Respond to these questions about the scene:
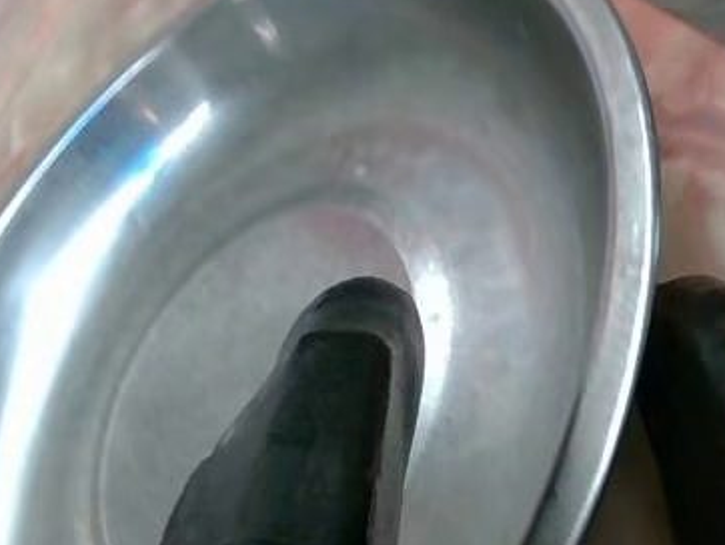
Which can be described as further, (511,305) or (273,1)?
(273,1)

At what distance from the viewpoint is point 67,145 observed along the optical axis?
0.683ft

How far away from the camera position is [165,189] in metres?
0.207

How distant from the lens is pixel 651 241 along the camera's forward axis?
3.20 inches

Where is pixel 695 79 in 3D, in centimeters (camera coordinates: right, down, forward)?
(5.6, -3.3, 13.0)

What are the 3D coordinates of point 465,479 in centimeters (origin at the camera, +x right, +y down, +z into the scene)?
(1.6, 3.2, 12.4)

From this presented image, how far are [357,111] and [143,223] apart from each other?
6.7cm

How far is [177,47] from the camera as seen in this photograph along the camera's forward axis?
19.9 cm

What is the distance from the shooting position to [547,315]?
0.401 ft

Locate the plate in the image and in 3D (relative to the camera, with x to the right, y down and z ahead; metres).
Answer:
(221, 219), at (-0.033, -0.013, 0.198)

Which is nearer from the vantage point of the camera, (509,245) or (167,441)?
(509,245)

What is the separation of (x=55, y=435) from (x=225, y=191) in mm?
71

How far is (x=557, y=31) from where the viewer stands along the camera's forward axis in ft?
0.381

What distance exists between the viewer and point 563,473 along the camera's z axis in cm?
7.2

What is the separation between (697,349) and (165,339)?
0.464 ft

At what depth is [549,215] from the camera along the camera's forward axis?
0.126 metres

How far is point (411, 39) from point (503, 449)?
0.278 feet
